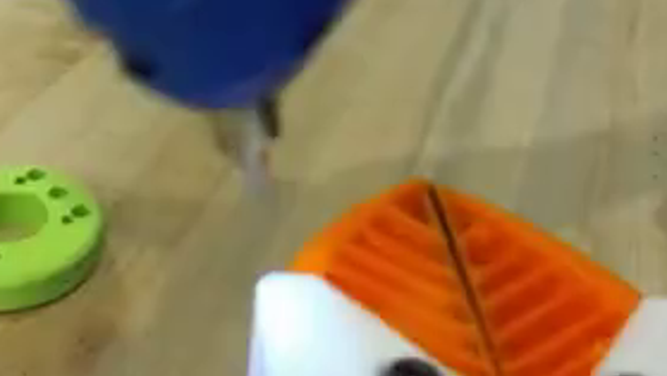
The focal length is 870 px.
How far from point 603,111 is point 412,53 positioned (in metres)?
0.127

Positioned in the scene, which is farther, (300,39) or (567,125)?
(567,125)

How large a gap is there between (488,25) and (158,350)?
0.388 metres

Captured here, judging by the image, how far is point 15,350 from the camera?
0.355 m

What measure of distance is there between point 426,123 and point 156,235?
19.0 cm

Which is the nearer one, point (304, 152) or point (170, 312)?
point (170, 312)

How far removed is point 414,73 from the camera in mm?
583

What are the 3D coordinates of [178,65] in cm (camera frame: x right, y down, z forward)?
(-2.1, -1.7, 11.8)

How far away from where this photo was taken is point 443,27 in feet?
2.098

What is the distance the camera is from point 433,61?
0.598 metres

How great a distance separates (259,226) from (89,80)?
0.566ft

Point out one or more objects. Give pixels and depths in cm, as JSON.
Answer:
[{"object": "green disc", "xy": [8, 233], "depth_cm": 40.8}]

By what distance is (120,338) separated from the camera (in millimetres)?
368

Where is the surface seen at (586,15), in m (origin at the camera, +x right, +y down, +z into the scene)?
(0.188, -0.130, 0.680)

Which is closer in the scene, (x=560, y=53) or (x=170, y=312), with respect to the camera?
(x=170, y=312)

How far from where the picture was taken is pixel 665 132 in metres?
0.554

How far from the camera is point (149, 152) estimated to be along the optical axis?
1.572ft

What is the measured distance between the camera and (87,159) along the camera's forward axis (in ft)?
1.530
